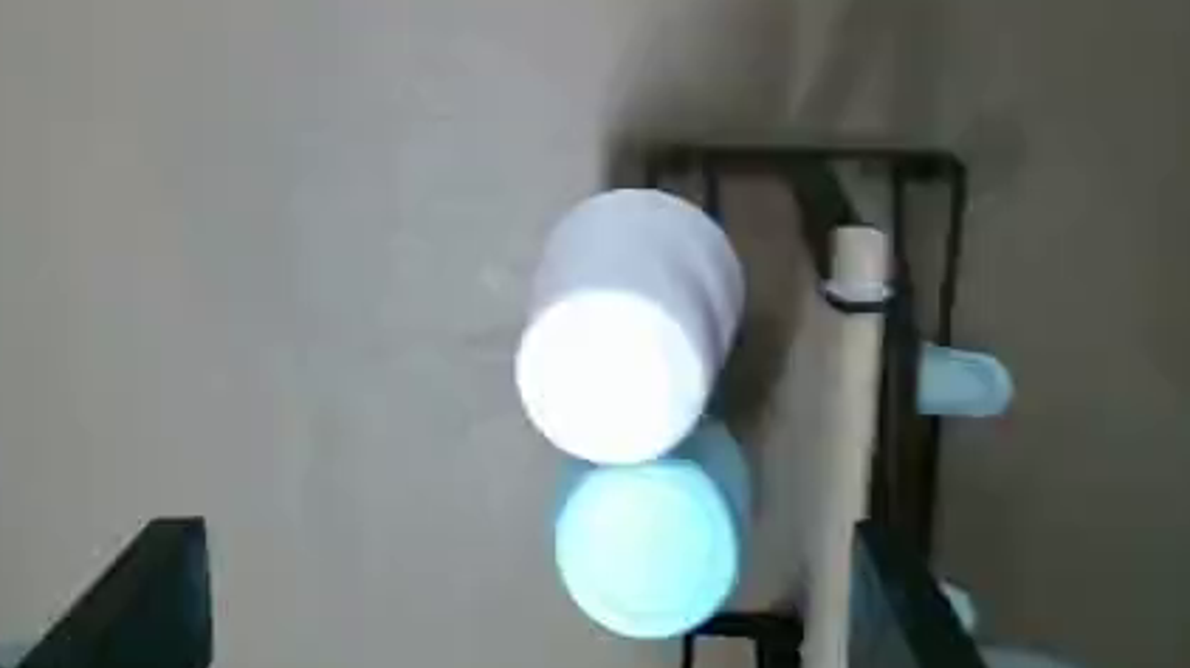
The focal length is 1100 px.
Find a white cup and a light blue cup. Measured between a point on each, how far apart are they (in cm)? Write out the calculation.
White cup: pixel (635, 286), depth ≈ 32.8 cm
Light blue cup: pixel (649, 534), depth ≈ 33.2 cm
Gap in the image plane ≈ 7.6 cm
Depth gap = 33.2 − 32.8 = 0.4 cm
Total distance = √(gap in the image plane² + depth gap²) = √(7.6² + 0.4²) = 7.6 cm
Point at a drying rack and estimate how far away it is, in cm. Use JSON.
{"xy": [692, 167], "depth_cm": 47.5}
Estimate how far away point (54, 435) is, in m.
0.529
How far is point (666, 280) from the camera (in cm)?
33.7
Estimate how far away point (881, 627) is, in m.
0.120
